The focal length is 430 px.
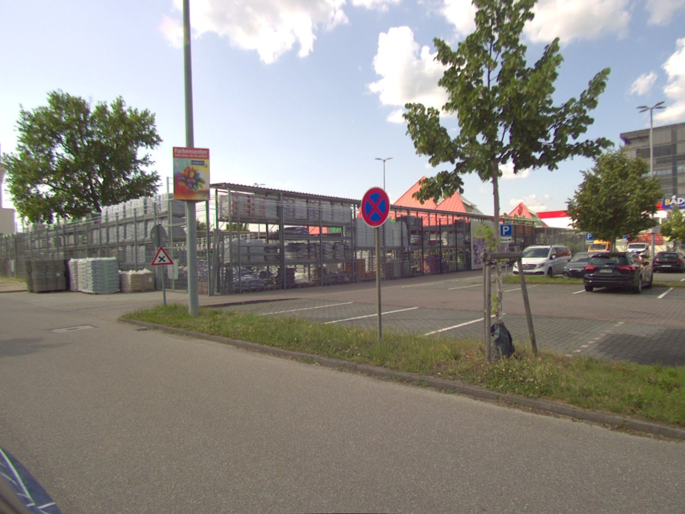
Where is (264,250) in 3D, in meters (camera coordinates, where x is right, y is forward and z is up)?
(-3.61, 20.03, 0.30)

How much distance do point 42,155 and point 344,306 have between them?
60.1m

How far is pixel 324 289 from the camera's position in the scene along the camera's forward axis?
68.9 ft

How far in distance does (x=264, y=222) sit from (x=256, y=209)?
0.72m

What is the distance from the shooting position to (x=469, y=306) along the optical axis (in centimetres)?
1249

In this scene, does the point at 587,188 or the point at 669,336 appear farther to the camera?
the point at 587,188

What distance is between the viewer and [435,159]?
18.8 ft

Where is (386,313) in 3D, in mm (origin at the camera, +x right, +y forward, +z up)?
(1175, 11323, -1455)

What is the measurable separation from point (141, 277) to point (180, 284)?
80.8 inches

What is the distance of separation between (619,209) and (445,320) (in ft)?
45.4

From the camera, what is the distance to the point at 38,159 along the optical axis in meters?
55.7

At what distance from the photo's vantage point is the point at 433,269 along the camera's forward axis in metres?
31.5

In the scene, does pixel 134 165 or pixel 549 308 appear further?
pixel 134 165

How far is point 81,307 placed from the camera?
14822mm

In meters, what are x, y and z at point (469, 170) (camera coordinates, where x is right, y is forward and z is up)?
(1.78, 5.96, 1.18)

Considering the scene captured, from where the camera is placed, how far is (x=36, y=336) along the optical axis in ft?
29.7

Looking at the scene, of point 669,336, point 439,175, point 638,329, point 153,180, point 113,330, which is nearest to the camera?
point 439,175

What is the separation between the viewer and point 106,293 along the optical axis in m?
20.3

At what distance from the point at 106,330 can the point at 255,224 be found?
11800mm

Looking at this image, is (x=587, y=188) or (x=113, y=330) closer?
(x=113, y=330)

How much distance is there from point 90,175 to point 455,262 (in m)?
47.5

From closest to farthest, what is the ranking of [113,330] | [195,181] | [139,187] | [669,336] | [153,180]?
[669,336] < [113,330] < [195,181] < [139,187] < [153,180]

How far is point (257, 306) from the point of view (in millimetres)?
13653
